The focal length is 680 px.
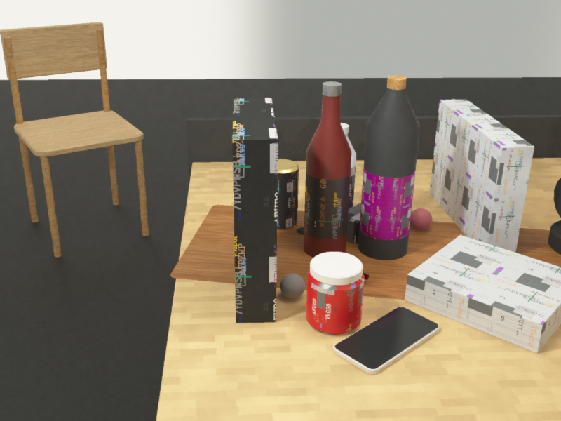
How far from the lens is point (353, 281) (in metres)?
0.947

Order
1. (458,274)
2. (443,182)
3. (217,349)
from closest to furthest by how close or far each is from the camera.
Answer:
(217,349), (458,274), (443,182)

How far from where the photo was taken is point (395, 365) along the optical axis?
0.917 metres

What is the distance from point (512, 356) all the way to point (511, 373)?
39 millimetres

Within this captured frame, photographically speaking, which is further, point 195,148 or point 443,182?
point 195,148

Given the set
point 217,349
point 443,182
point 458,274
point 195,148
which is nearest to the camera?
point 217,349

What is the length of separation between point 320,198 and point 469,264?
0.264 meters

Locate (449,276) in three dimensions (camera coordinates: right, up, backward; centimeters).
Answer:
(25.9, -10.1, -104.2)

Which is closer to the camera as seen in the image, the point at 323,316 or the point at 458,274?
the point at 323,316

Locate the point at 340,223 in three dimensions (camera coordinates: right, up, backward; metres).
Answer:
(0.103, -0.022, -1.164)

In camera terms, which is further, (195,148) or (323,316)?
(195,148)

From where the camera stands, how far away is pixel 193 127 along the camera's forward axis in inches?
62.39

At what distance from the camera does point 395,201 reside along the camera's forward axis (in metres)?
1.138

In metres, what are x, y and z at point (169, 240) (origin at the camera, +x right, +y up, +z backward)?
(-0.478, -0.128, -2.921)

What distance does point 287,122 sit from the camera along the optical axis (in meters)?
1.595

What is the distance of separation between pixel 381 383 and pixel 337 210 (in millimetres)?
351

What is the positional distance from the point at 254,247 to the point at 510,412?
393mm

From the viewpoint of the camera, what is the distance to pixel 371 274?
3.742ft

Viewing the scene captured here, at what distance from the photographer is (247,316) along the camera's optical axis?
998mm

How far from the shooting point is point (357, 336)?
0.963 meters

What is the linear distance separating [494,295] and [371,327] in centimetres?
18.6

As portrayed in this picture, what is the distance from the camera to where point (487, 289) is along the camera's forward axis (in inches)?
39.65

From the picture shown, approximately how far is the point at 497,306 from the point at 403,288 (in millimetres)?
175
